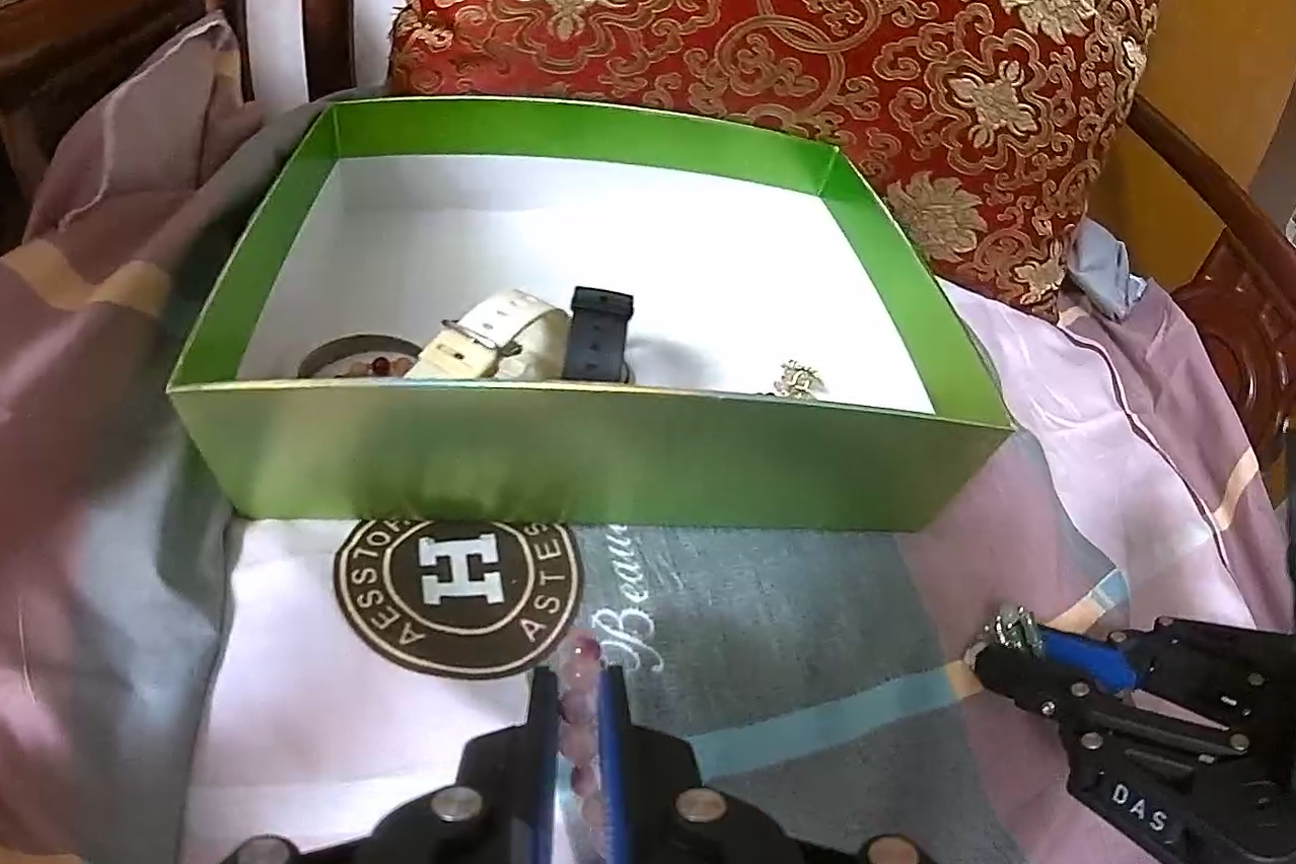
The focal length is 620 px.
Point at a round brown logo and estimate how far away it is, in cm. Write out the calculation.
Pixel: (441, 597)
Edges: (337, 598), (578, 602)
Size in pixels = √((578 - 337)² + (602 - 598)²) = 241 px
Real size ≈ 8.1 cm
Depth = focal length · real size / size in pixels = 620 · 8.1 / 241 = 20.8 cm
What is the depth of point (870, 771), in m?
0.183
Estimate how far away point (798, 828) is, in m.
0.171
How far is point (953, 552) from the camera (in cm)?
23.4
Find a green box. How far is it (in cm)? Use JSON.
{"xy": [677, 204], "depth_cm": 31.3}
